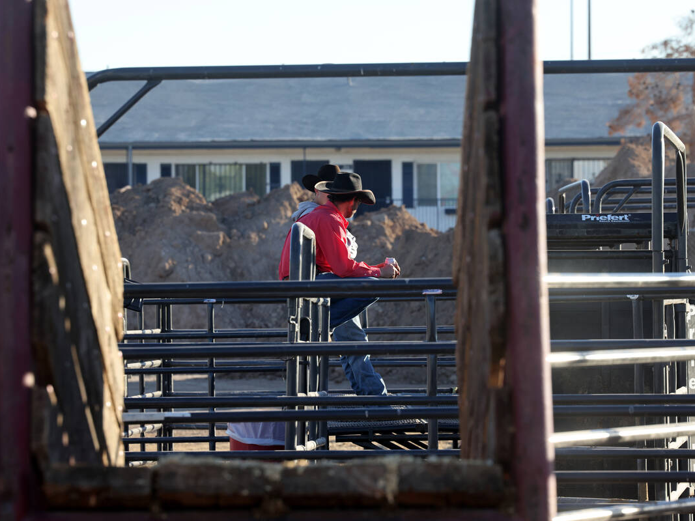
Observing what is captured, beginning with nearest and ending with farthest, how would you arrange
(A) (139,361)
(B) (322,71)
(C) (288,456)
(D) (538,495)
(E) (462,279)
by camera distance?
(D) (538,495) < (E) (462,279) < (C) (288,456) < (B) (322,71) < (A) (139,361)

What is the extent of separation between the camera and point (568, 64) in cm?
878

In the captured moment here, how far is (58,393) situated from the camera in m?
3.63

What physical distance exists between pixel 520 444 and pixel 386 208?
43240 millimetres

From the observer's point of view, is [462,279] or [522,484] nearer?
[522,484]

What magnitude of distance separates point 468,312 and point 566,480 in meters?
2.61

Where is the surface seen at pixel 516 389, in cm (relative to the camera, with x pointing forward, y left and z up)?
(353, -37, -28)

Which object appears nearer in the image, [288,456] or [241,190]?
[288,456]

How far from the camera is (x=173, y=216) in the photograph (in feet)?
147

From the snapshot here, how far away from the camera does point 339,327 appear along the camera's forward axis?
38.0 ft

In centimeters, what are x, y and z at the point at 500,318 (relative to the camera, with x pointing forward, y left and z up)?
(357, -34, -13)

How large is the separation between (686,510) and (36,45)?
9.76 feet

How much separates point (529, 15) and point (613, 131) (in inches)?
2172

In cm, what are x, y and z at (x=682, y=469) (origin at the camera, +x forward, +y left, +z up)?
(1001, -208, -130)

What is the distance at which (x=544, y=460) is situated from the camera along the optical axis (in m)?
3.49

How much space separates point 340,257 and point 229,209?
3683cm

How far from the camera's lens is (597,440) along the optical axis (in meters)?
5.12

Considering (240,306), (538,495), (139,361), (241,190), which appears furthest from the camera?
(241,190)

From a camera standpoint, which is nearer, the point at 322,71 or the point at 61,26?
the point at 61,26

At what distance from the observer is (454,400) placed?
7.21 meters

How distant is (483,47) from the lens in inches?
143

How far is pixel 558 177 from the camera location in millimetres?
58673

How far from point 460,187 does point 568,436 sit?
791 millimetres
